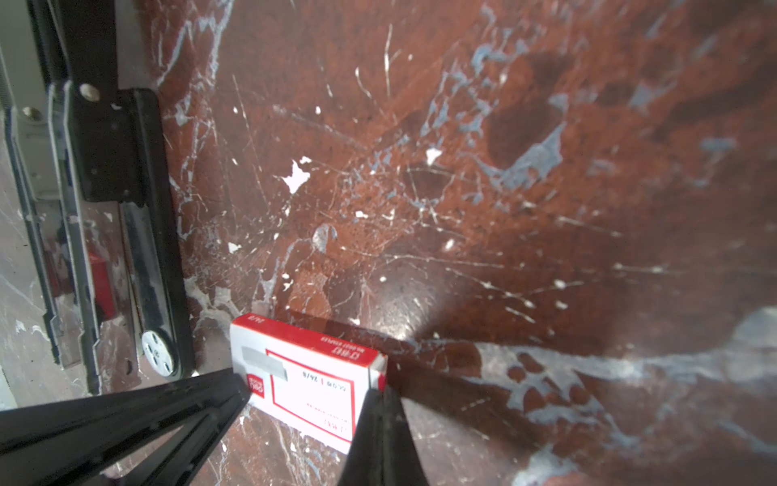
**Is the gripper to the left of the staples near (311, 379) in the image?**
no

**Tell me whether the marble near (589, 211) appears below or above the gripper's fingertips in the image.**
above

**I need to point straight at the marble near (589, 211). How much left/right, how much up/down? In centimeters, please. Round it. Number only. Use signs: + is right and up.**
5, 6

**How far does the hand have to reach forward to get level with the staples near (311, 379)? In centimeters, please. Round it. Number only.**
1

